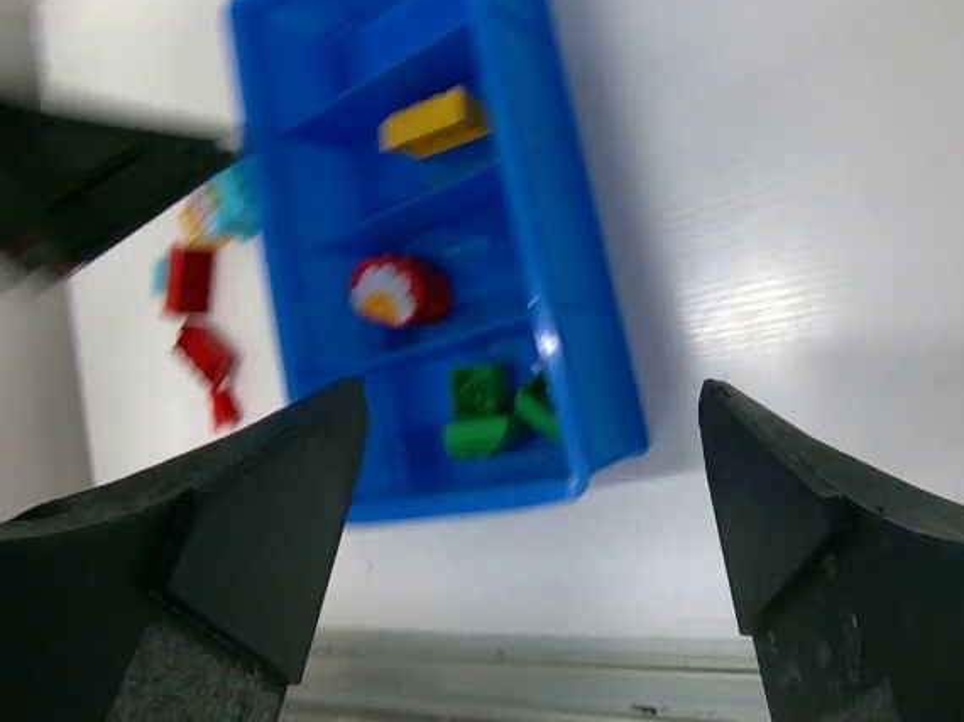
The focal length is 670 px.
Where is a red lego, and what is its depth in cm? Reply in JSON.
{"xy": [190, 261], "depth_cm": 56.2}
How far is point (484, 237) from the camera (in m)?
0.42
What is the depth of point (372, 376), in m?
0.45
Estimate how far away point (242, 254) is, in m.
0.55
